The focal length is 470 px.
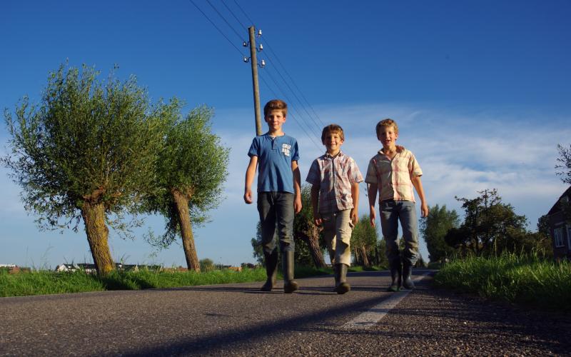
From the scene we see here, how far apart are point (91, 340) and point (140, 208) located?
15.9 meters

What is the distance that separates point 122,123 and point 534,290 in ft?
48.2

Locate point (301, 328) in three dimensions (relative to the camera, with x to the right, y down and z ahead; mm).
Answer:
(99, 925, 2908)

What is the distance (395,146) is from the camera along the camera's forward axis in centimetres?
662

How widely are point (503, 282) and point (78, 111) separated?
1444cm

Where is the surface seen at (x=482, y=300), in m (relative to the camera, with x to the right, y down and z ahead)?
(1.99, 1.23, 4.77)

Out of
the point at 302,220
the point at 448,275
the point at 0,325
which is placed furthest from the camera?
the point at 302,220

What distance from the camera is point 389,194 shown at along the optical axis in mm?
6340

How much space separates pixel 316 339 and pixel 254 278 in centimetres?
1130

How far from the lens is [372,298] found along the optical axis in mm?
4922

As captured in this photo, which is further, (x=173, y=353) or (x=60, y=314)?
(x=60, y=314)

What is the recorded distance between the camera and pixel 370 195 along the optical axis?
679cm

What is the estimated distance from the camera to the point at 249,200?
5.90 metres

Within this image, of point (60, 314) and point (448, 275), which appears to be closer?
point (60, 314)

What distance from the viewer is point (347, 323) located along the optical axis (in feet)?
10.1

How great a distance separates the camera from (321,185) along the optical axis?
20.7 feet

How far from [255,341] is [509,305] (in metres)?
2.72

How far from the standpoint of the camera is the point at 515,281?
504cm

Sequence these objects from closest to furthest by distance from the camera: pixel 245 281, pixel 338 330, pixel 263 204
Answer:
pixel 338 330 < pixel 263 204 < pixel 245 281

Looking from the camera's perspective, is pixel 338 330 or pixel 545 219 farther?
pixel 545 219

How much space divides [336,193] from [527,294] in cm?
249

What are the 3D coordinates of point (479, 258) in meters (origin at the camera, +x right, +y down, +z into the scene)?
(3.36, 1.38, 8.19)

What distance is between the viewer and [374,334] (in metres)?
2.68
